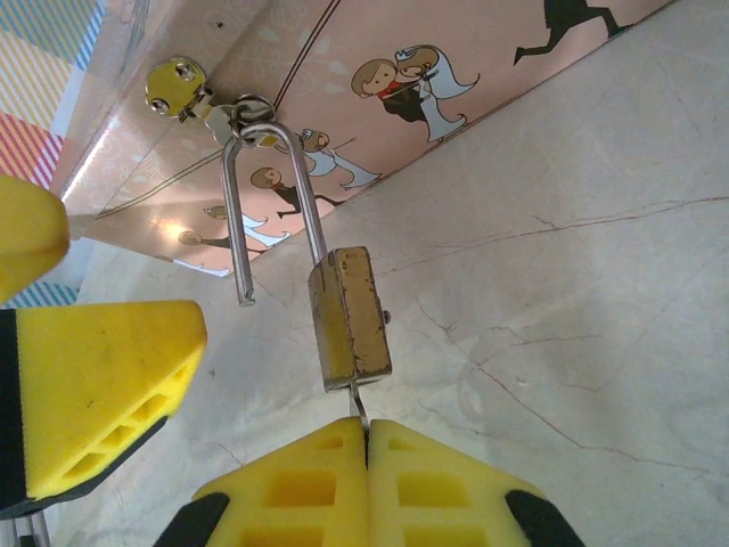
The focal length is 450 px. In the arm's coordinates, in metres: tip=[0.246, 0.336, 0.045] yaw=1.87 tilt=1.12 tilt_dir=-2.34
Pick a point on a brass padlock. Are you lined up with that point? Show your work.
Brass padlock: pixel (347, 319)
Where the gripper would land, going straight down: (458, 452)
Offset right in the image ≈ 0.010 m, after correcting for the viewing angle (in raw pixels, the point is left of the landing spot)
Offset up in the image ≈ 0.021 m
Image right, in the arm's axes = (cos(yaw), sin(yaw)) = (cos(1.87), sin(1.87)) = (-0.295, 0.956)
Image up, in the arm's axes = (-sin(yaw), cos(yaw)) = (-0.956, -0.295)
Move = offset right × image right + offset up × image up = 0.010 × (-0.295, 0.956) + 0.021 × (-0.956, -0.295) = (-0.023, 0.003) m
Goal = tip + move = (0.246, 0.336) + (-0.023, 0.003) = (0.223, 0.339) m
Length of the move = √((-0.023)² + 0.003²) = 0.023 m
Lined up (within 0.02 m)? 0.023 ≥ 0.02, so no
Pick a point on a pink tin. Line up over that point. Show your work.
Pink tin: pixel (478, 68)
Where the gripper would land, going straight down: (458, 452)
Offset right in the image ≈ 0.032 m
Offset up in the image ≈ 0.094 m
Image right, in the arm's axes = (cos(yaw), sin(yaw)) = (cos(1.87), sin(1.87)) = (-0.295, 0.956)
Image up, in the arm's axes = (-sin(yaw), cos(yaw)) = (-0.956, -0.295)
Move = offset right × image right + offset up × image up = 0.032 × (-0.295, 0.956) + 0.094 × (-0.956, -0.295) = (-0.099, 0.003) m
Goal = tip + move = (0.246, 0.336) + (-0.099, 0.003) = (0.147, 0.339) m
Length of the move = √((-0.099)² + 0.003²) = 0.099 m
Already lined up (within 0.02 m)? 0.099 ≥ 0.02, so no
